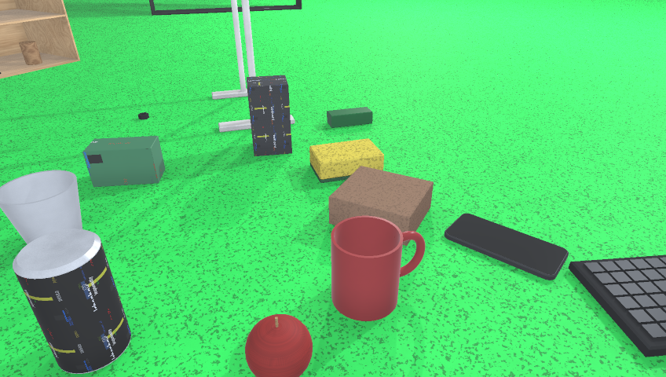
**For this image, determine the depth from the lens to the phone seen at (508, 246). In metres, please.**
0.556m.

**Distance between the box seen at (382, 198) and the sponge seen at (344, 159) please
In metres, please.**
0.146m.

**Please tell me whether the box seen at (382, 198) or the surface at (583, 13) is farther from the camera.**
The surface at (583, 13).

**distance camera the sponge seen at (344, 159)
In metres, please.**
0.713m.

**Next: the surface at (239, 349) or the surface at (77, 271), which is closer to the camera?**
The surface at (77, 271).

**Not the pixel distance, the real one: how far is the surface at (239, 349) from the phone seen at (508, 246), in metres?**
0.350m.

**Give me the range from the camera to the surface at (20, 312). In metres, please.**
0.471m.

